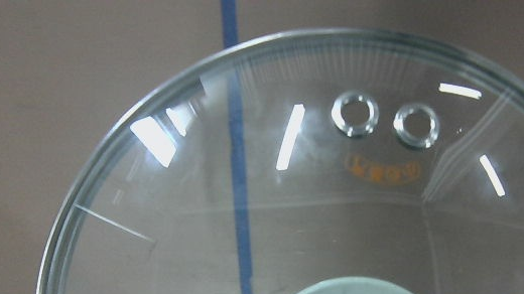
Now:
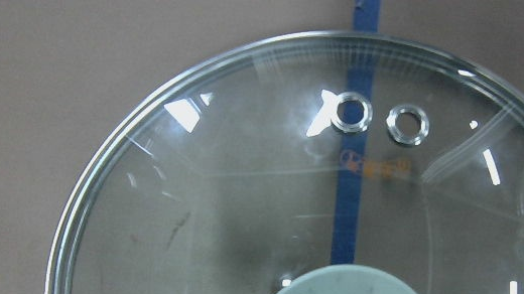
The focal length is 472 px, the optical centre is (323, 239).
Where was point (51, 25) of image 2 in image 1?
[41, 155]
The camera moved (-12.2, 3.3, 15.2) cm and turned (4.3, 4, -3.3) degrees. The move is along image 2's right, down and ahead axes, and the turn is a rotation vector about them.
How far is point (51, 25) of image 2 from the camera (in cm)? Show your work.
In image 1: (41, 155)
Lens distortion: small
Corrected for the turn = (41, 155) rotated by (-4.3, -4, 3.3) degrees = (3, 171)
Shift in y = 171 - 25 = 146 px
Pixels from centre = 171 - 239 = -68 px
Depth = (focal length * move down - pixels from centre * move ahead) / shift = (472 * 3.3 - (-68) * 15.2) / 146 = (1557.6 - (-1033.6)) / 146 = 2591.2 / 146 = 17.7 cm
